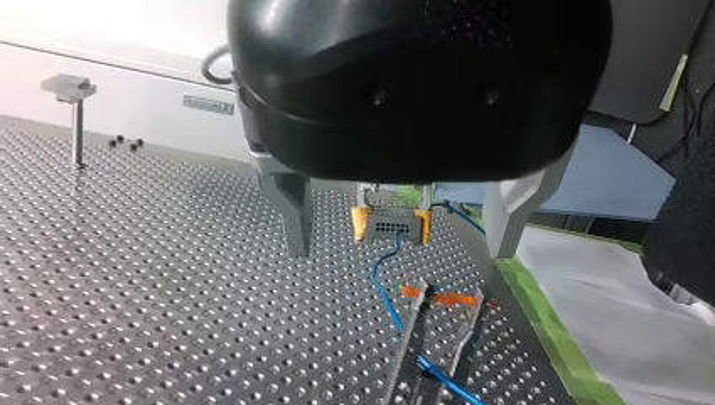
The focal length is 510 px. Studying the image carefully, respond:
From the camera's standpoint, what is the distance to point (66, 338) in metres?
0.367

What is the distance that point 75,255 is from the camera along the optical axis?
469 mm

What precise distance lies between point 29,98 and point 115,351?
3.618ft

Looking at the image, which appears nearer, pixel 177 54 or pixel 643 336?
pixel 643 336

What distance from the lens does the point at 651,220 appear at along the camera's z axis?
36.70 inches

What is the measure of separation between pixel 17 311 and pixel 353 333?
26.0 cm

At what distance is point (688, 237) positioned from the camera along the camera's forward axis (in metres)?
0.806

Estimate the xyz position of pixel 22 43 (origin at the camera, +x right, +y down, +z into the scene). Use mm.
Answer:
(-768, -395, 1153)

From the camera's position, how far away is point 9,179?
0.578m

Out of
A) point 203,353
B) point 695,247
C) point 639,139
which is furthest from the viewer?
point 639,139

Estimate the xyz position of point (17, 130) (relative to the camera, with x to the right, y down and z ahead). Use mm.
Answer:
(-489, -124, 727)

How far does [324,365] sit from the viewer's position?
403 millimetres

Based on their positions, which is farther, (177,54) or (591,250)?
(177,54)

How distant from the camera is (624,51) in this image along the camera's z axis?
1.209m

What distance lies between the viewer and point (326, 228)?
654mm

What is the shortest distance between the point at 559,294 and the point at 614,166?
63.4 centimetres

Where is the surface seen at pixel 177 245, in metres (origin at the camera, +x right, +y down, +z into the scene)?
(-0.191, 0.028, 0.528)

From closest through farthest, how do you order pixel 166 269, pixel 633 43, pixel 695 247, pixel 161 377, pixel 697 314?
pixel 161 377, pixel 166 269, pixel 697 314, pixel 695 247, pixel 633 43

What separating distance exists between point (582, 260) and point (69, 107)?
1158 millimetres

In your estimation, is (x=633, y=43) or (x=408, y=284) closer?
(x=408, y=284)

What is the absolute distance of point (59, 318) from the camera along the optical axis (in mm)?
386

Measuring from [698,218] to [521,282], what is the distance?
368 mm

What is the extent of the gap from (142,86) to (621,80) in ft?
3.740
